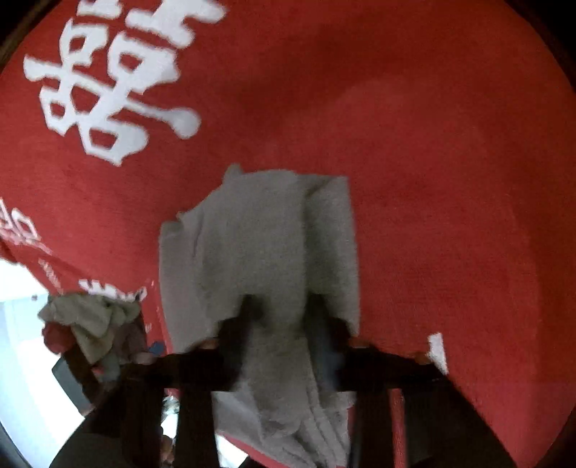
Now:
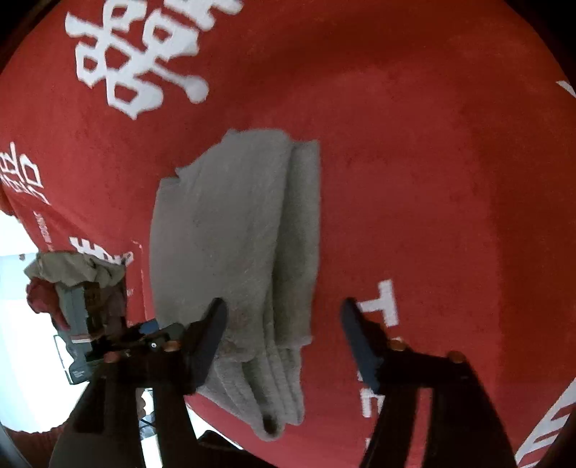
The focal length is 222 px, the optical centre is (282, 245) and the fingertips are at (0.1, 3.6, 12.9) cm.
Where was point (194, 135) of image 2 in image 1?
[191, 177]
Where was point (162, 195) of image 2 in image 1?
[165, 241]
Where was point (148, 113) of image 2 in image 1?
[133, 157]
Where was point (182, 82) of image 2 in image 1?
[165, 116]
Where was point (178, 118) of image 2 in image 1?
[169, 159]
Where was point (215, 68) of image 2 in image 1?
[201, 94]
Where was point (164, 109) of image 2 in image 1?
[150, 150]
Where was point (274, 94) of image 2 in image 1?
[272, 120]
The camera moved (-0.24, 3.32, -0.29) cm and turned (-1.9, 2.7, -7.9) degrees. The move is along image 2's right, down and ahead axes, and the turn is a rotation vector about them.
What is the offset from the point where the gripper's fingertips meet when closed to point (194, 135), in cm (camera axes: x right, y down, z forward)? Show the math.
In image 1: (191, 177)
Lens distortion: too large to triangulate
Depth by eye ≈ 22.4 cm
Right of the camera ≈ -10.3 cm
Down from the camera ≈ -12.8 cm
Offset = (right, down, depth) - fingertips = (-10.3, -12.8, 22.4) - (0.1, 3.6, 12.9) = (-10.4, -16.4, 9.5) cm
Is that point where the fingertips would close? no
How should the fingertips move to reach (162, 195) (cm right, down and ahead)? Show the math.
In image 1: (165, 241)
Lens distortion: too large to triangulate
Depth by eye ≈ 28.5 cm
Right of the camera ≈ -17.5 cm
Down from the camera ≈ -7.2 cm
Offset = (right, down, depth) - fingertips = (-17.5, -7.2, 28.5) - (0.1, 3.6, 12.9) = (-17.6, -10.8, 15.6) cm
Is that point where the fingertips would close? no
